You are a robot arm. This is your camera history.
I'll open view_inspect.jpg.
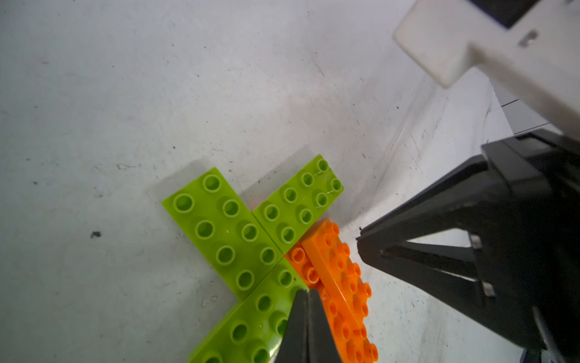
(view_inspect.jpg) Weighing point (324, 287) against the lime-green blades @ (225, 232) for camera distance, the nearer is the lime-green blades @ (225, 232).
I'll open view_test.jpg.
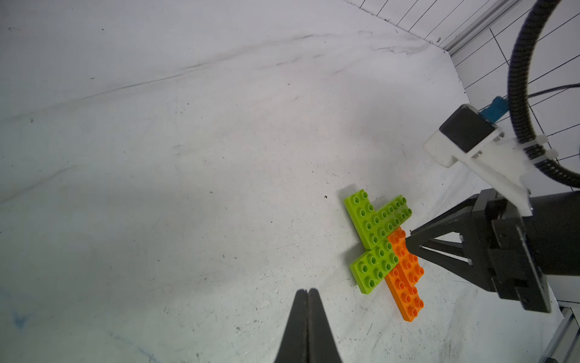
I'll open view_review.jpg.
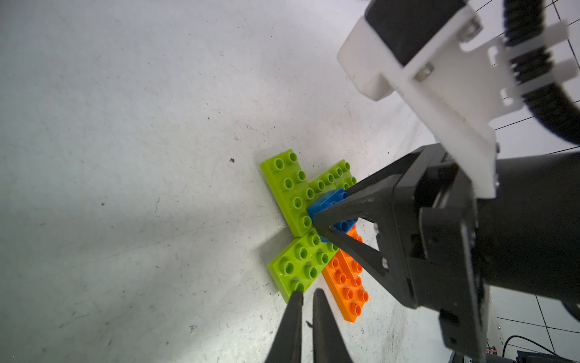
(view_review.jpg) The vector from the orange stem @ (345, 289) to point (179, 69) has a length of 8.4 inches.
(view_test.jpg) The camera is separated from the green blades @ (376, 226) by 9.8 inches.
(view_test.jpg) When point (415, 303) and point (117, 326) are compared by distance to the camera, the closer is point (117, 326).
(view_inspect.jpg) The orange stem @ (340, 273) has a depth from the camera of 5.2 inches.
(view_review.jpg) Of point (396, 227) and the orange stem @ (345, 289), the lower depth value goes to point (396, 227).
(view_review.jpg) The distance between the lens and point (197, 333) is 4.6 inches.
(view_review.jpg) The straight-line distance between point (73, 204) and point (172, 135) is 2.3 inches.
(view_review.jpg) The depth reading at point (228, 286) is 5.3 inches.
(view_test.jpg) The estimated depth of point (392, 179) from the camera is 12.7 inches.
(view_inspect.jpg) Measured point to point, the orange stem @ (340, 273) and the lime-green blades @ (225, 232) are 3.0 inches apart.
